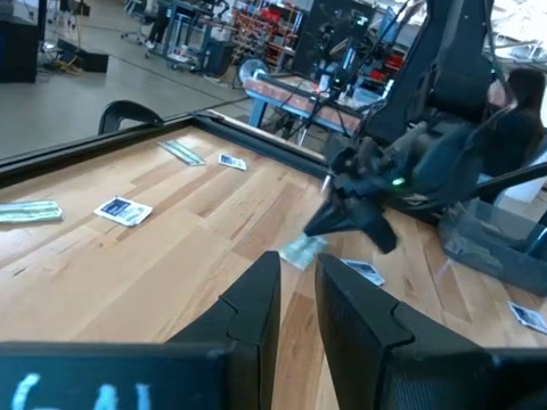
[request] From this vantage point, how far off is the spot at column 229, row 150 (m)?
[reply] 0.74 m
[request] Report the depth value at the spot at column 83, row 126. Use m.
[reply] 3.10 m
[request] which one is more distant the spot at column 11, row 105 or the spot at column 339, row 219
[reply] The spot at column 11, row 105
